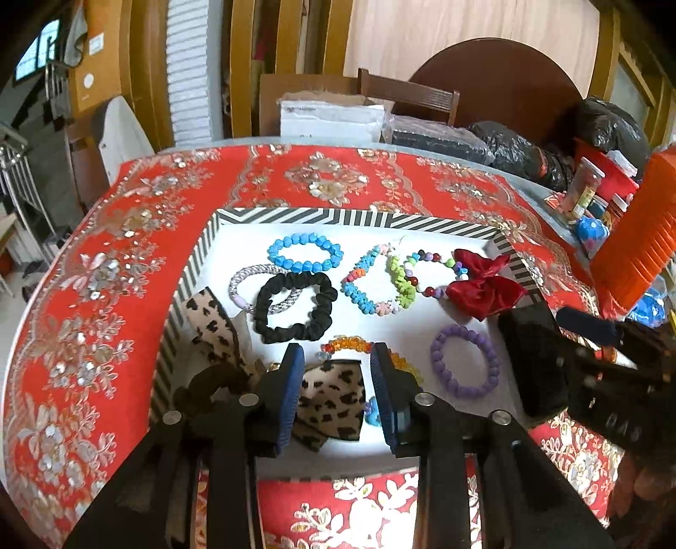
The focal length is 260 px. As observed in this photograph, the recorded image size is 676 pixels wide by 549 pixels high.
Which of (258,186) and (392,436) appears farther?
(258,186)

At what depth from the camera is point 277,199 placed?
326 millimetres

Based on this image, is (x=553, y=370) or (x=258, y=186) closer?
(x=553, y=370)

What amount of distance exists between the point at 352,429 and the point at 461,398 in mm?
100

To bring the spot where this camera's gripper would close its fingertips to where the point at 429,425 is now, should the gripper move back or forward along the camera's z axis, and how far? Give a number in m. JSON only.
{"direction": "back", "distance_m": 0.067}

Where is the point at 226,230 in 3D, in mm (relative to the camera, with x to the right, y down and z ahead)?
(-116, -56, 250)

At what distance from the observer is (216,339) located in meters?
0.156

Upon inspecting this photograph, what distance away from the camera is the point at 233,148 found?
0.418 metres

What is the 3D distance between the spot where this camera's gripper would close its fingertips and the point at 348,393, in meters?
0.025

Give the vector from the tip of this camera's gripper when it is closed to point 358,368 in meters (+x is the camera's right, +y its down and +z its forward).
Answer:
(0.011, 0.011, 0.005)

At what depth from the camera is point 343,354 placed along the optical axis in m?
0.191

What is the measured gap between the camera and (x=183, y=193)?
1.067 feet

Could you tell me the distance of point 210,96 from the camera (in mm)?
747

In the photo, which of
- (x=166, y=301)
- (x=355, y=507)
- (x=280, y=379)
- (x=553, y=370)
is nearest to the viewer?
(x=280, y=379)

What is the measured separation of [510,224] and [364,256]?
301 mm

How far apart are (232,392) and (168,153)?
0.509 metres

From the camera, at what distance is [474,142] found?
597 millimetres

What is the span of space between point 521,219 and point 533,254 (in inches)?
4.36

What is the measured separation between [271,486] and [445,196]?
44.2 cm

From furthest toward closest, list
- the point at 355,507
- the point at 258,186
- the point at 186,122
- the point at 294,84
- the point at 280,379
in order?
the point at 186,122, the point at 294,84, the point at 258,186, the point at 355,507, the point at 280,379

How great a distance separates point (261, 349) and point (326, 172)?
1.015ft

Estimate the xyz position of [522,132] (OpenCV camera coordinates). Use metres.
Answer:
(0.899, -0.741, 0.869)

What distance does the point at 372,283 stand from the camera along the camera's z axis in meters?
0.241

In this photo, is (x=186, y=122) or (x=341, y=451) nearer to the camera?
(x=341, y=451)

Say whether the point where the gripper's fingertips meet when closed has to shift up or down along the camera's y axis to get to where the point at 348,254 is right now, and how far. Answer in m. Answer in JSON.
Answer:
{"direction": "up", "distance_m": 0.064}

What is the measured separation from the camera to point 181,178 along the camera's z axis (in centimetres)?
35.8

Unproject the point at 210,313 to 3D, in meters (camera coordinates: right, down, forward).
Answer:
(-0.086, 0.020, 0.159)
